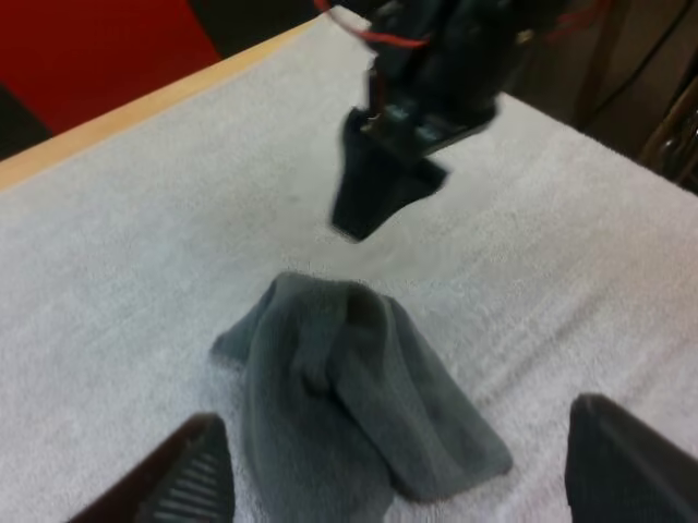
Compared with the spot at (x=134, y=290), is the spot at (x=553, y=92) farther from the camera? Yes
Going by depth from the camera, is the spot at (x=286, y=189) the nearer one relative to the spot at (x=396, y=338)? No
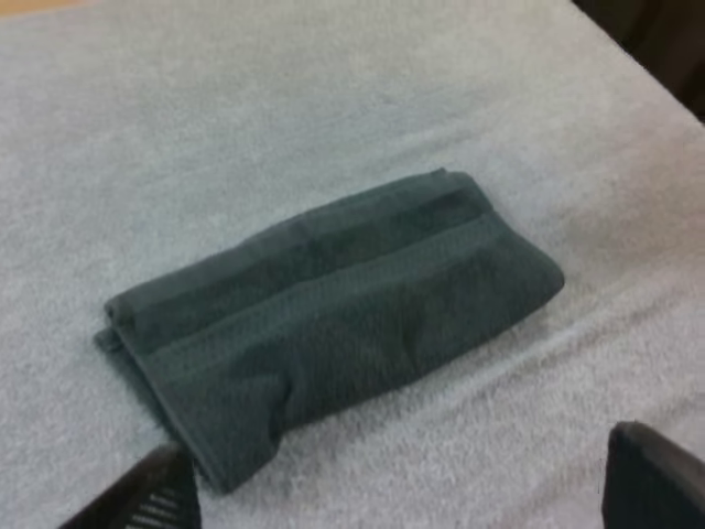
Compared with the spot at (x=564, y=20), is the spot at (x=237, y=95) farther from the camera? No
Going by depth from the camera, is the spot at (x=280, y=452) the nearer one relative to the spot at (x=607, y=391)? Yes
